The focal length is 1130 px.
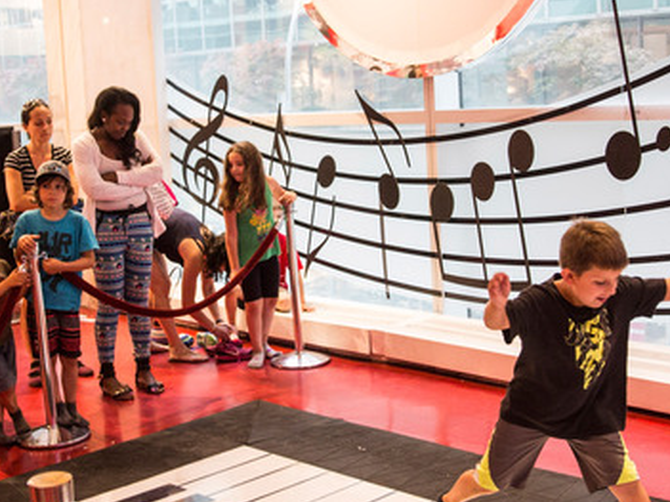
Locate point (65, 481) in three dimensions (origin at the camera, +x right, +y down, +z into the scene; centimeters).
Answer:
(-55, 47, 232)

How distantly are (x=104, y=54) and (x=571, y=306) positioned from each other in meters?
5.88

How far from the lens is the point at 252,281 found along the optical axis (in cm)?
671

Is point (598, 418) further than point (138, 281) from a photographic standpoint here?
No

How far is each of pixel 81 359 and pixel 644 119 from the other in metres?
3.90

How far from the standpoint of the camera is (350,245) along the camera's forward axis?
24.5 ft

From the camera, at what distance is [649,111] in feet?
18.4

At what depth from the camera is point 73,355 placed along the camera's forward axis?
563 cm

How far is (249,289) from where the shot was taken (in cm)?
675

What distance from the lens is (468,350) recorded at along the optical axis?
6.23m

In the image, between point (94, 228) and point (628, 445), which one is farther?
point (94, 228)

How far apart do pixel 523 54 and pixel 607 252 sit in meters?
3.12

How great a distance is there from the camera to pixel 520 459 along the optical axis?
143 inches

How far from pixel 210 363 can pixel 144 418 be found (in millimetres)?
1191

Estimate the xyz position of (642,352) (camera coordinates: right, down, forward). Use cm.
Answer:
(160, 53, 580)

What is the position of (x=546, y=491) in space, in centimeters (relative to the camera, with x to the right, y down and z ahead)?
(85, 96, 448)

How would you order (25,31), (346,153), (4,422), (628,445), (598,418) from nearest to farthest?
(598,418), (628,445), (4,422), (346,153), (25,31)

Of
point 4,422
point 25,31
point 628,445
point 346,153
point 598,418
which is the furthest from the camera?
point 25,31

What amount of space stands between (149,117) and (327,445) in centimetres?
422

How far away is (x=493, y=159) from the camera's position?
6412 millimetres

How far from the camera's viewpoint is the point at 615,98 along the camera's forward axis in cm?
576

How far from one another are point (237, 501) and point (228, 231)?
240cm

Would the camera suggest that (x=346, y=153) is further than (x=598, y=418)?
Yes
